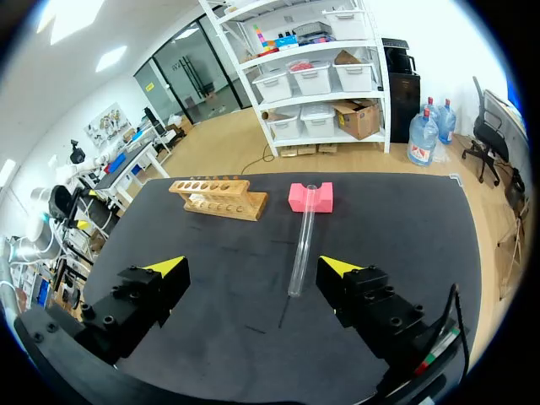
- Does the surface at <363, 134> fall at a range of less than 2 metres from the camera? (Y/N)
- Y
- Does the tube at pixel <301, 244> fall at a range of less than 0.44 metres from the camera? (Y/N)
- Y
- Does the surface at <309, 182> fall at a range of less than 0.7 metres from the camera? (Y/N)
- Y
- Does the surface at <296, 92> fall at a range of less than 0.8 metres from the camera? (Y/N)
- N
